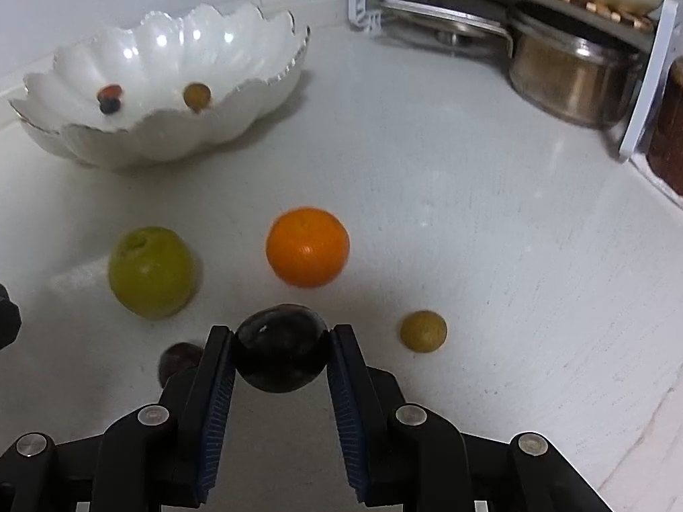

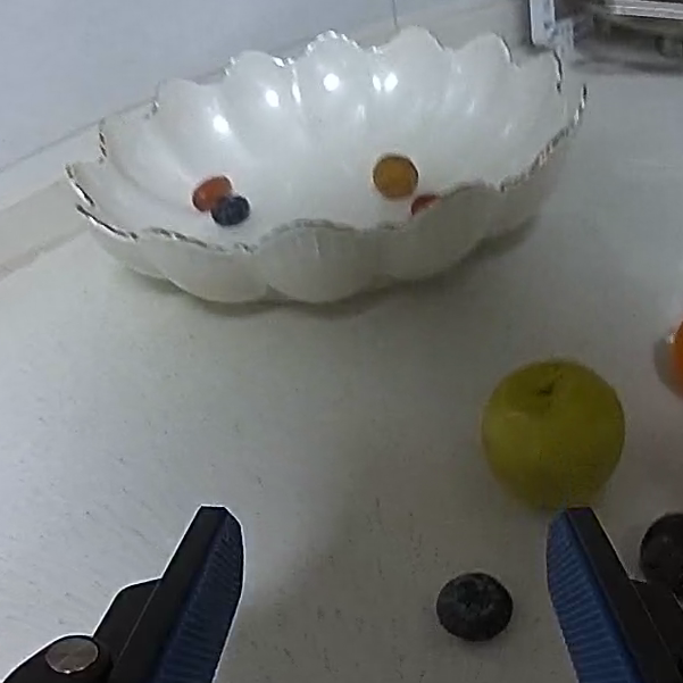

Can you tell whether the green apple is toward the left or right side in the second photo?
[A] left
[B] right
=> [B]
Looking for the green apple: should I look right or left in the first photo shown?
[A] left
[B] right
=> [A]
